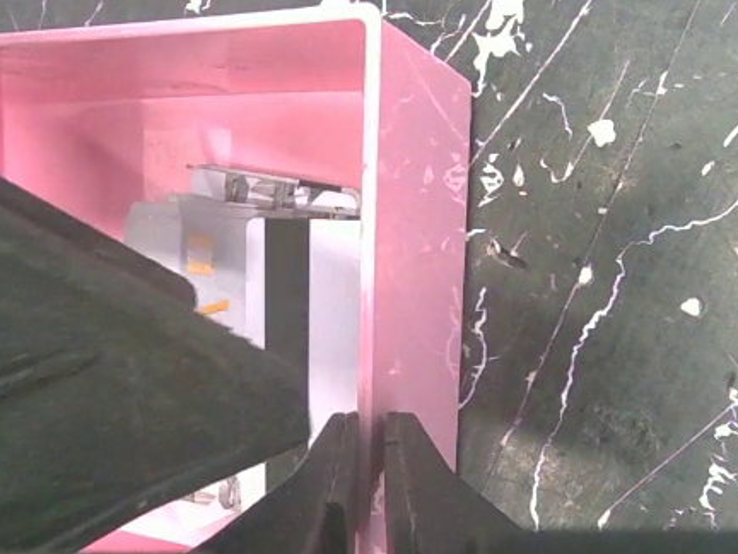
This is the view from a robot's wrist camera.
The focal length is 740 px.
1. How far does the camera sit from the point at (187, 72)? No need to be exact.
The camera sees the point at (187, 72) at a depth of 0.18 metres.
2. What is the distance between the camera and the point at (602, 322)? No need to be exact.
Seen from the camera, the point at (602, 322) lies at a depth of 0.19 metres.
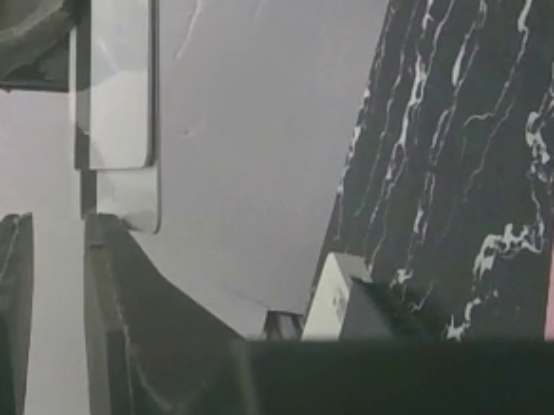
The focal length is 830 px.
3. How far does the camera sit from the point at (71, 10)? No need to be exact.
The camera sees the point at (71, 10) at a depth of 0.16 metres.
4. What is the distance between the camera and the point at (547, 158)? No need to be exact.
Seen from the camera, the point at (547, 158) lies at a depth of 0.43 metres.
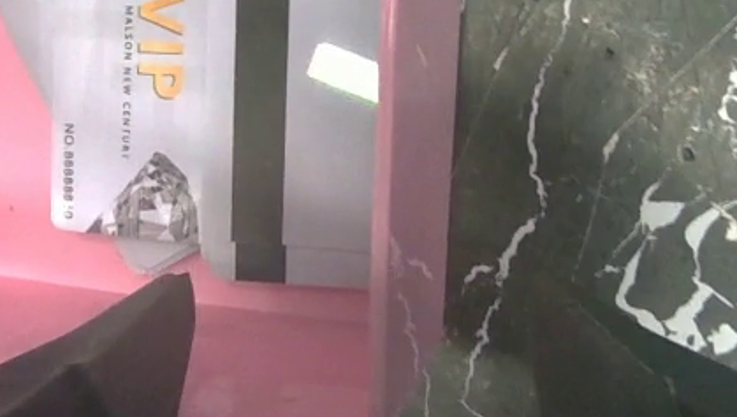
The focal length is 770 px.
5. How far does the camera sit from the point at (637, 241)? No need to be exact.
The camera sees the point at (637, 241) at a depth of 0.18 metres.
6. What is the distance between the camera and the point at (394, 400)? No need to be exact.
Seen from the camera, the point at (394, 400) lies at a depth of 0.14 metres.
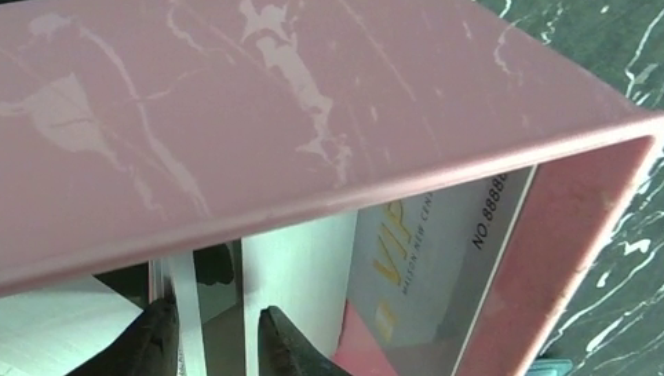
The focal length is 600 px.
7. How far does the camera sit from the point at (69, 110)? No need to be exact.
The camera sees the point at (69, 110) at a depth of 0.08 metres.
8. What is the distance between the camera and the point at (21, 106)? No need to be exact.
Seen from the camera, the point at (21, 106) lies at a depth of 0.08 metres.
